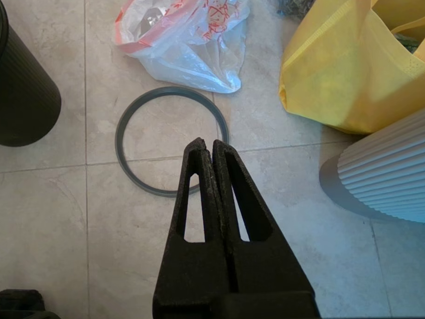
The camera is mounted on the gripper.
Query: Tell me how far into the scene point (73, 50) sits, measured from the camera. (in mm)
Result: 706 millimeters.
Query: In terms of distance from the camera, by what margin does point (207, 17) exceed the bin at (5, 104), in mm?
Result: 87 millimeters.
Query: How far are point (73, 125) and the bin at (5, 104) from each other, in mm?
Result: 195 millimeters.
